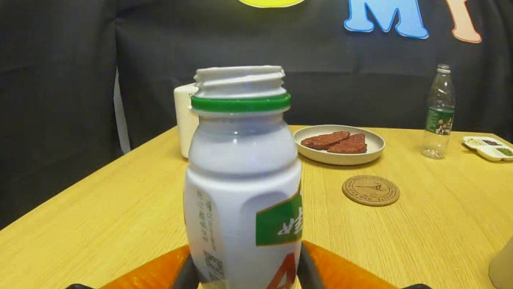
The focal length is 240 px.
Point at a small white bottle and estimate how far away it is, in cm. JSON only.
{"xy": [244, 166], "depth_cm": 8.4}
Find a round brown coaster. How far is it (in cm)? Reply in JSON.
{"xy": [368, 190], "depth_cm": 31.5}
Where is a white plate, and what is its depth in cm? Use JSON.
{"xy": [323, 157], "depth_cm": 41.0}
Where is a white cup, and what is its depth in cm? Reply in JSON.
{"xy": [189, 120], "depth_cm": 40.6}
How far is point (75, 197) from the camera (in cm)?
30.8
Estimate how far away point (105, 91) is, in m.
0.692
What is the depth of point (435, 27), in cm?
59.1
